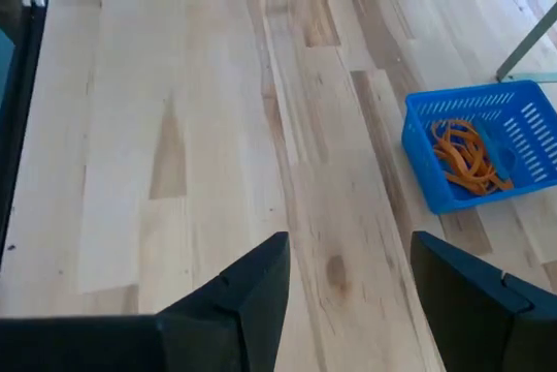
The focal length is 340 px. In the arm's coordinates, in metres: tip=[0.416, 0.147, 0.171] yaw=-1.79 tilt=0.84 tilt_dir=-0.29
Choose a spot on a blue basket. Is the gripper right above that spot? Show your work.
Blue basket: pixel (526, 128)
Where the gripper would land: (319, 310)
Gap right in the image ~ 0.216 m
Gap up in the image ~ 0.183 m
Image right, in the arm's axes = (cos(yaw), sin(yaw)) = (cos(-1.79), sin(-1.79)) = (-0.217, -0.976)
Image up, in the arm's axes = (-sin(yaw), cos(yaw)) = (0.976, -0.217)
Move = gap right * image right + gap up * image up = 0.216 * (-0.217, -0.976) + 0.183 * (0.976, -0.217) = (0.132, -0.251) m
Goal = tip + move = (0.416, 0.147) + (0.132, -0.251) = (0.548, -0.104) m
Length of the move = sqrt(0.132**2 + (-0.251)**2) = 0.284 m
Lined up (within 0.02 m)? 0.284 >= 0.02, so no
